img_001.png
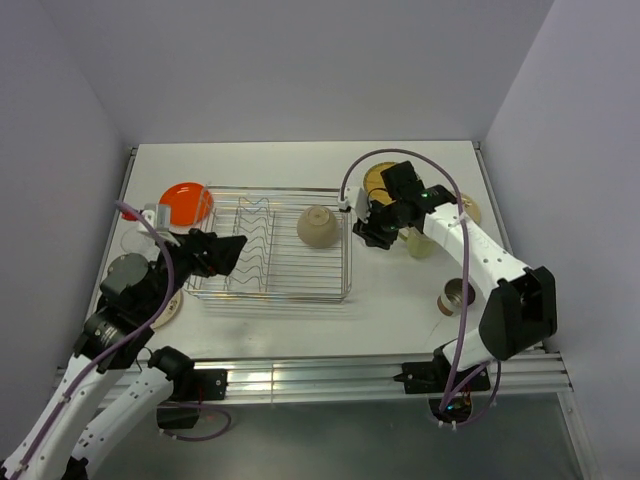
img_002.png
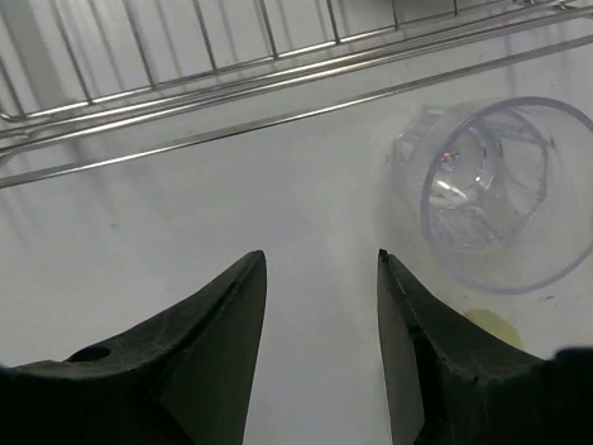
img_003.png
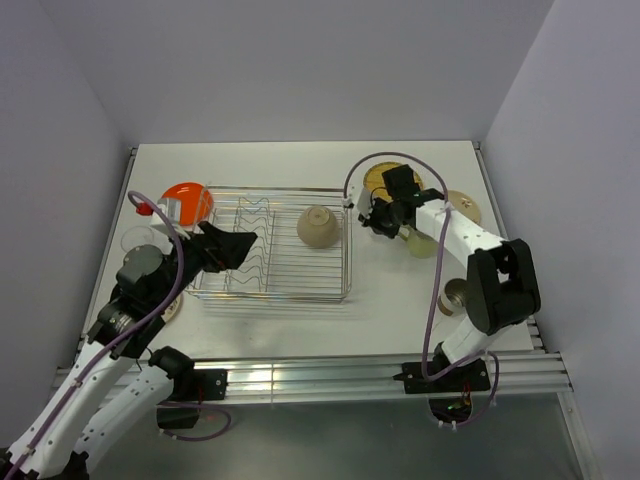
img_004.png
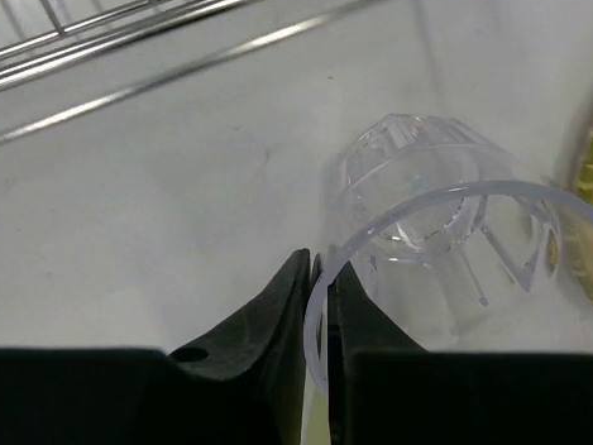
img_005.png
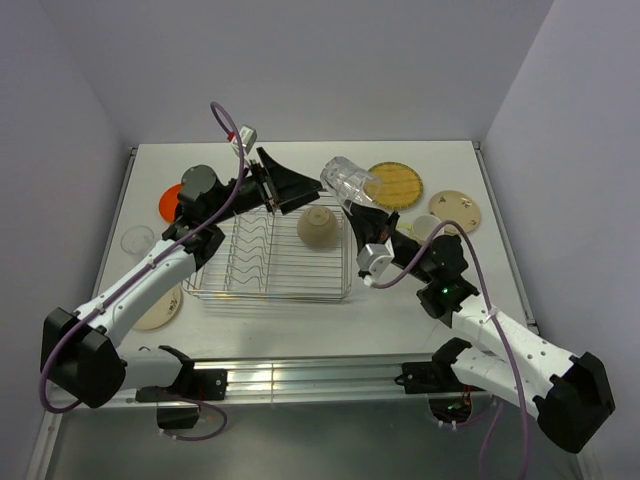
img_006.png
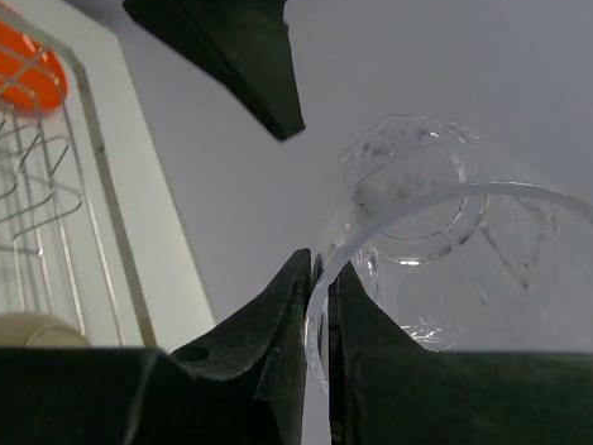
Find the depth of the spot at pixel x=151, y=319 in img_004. Approximately 23.2cm.
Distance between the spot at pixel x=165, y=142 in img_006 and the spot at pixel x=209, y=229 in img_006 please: Approximately 16.7cm.
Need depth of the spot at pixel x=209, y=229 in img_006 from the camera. Approximately 74.7cm.
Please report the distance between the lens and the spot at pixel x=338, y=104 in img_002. Approximately 26.7cm.
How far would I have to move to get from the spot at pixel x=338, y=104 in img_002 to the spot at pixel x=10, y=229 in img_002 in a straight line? Approximately 19.1cm.
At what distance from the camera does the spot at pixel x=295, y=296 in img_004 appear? Approximately 10.6cm.
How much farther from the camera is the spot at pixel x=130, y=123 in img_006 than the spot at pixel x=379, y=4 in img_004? 58.9cm.
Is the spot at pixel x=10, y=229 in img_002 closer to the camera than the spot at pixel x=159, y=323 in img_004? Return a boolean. False
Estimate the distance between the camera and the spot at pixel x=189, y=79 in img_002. Approximately 26.0cm.
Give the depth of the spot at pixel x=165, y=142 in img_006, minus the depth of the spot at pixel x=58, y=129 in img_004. 60.3cm.
